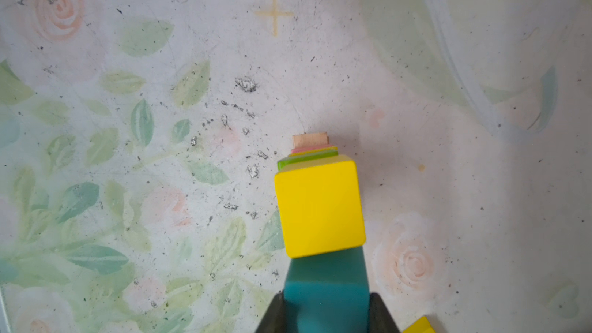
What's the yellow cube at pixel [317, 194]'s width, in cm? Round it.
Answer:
Width-wise, the yellow cube at pixel [317, 194] comes in at 3 cm.
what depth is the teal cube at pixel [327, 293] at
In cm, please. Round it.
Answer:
Along the camera's viewing axis, the teal cube at pixel [327, 293] is 8 cm out.
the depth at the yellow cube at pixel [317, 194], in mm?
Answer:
The camera is separated from the yellow cube at pixel [317, 194] by 87 mm.
